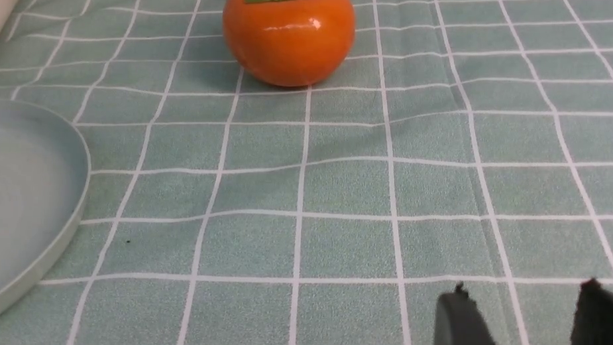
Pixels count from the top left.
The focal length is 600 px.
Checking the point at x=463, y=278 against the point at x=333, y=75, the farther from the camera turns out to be the point at x=333, y=75.
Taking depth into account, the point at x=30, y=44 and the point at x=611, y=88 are 41.2 cm apart.
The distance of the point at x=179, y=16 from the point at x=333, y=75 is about 15.7 cm.
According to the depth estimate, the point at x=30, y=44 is 46.5 cm from the camera.
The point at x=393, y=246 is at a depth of 29.0 cm.
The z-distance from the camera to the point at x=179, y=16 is 48.9 cm.
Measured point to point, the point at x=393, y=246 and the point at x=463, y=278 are 3.6 cm apart.
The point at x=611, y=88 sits 37.8 cm from the camera.
